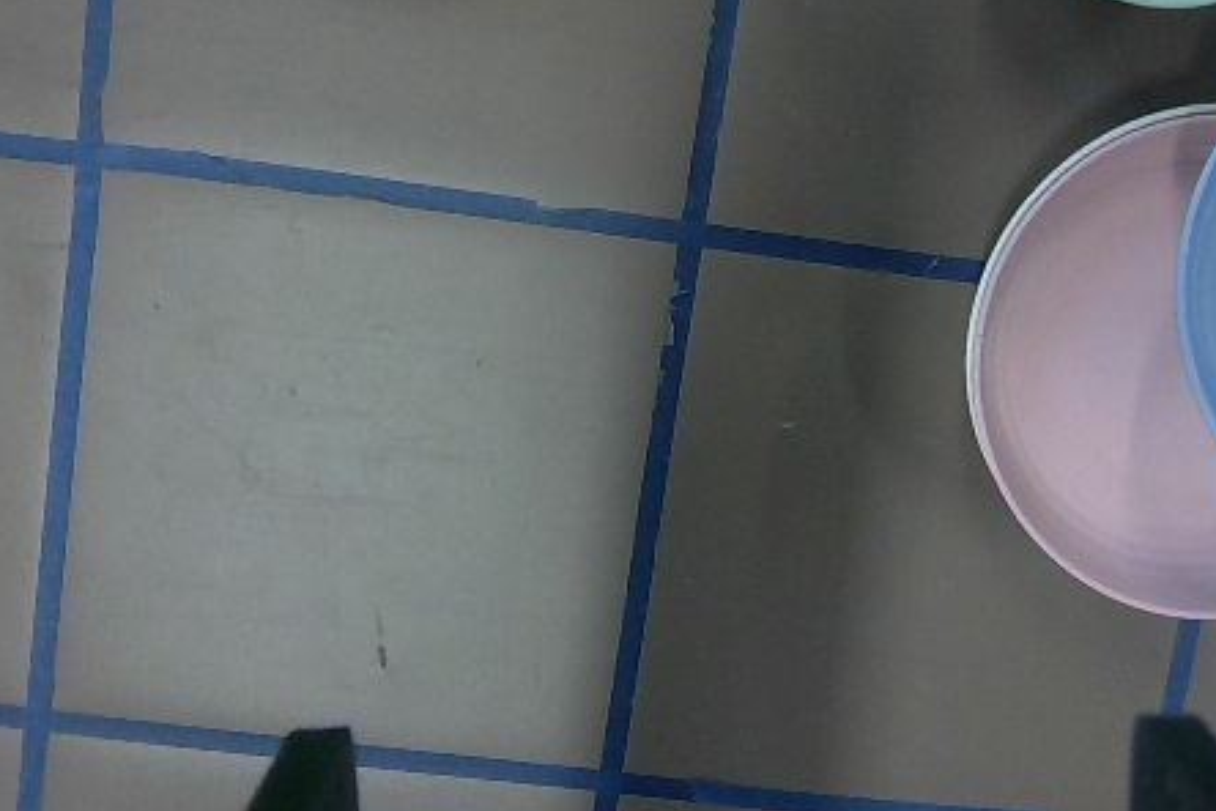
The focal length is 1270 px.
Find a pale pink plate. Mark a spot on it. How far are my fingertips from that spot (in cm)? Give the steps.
Where the fingertips would meet: at (735, 751), depth ~ 16.0 cm
Pale pink plate: at (1102, 453), depth ~ 53.4 cm
Forward = object depth - fingertip depth = 53.4 - 16.0 = 37.4 cm
Right of the fingertips ~ 18.3 cm
Down from the fingertips ~ 0.9 cm
Distance = sqrt(forward**2 + right**2 + down**2) = sqrt(37.4**2 + 18.3**2 + 0.9**2) = 41.6 cm
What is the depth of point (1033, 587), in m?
0.549
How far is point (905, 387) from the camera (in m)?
0.535
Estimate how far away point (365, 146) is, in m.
0.512
